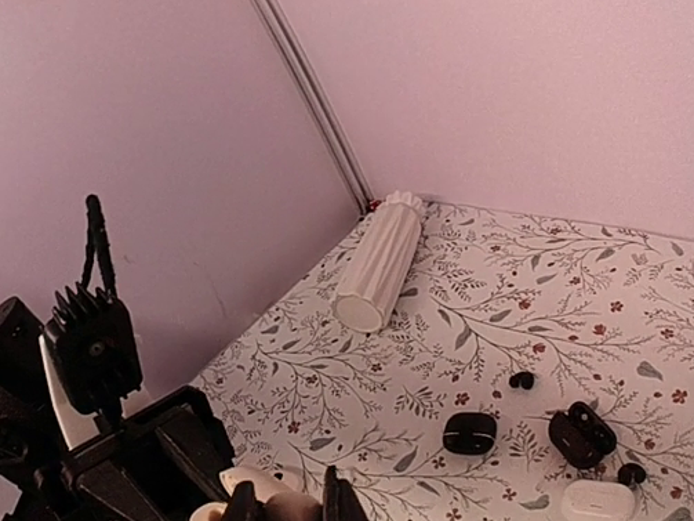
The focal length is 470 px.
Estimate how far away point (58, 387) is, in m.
0.20
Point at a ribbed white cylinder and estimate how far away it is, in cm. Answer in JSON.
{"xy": [374, 275], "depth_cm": 60.7}
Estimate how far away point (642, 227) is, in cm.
50.2
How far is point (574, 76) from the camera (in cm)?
45.9
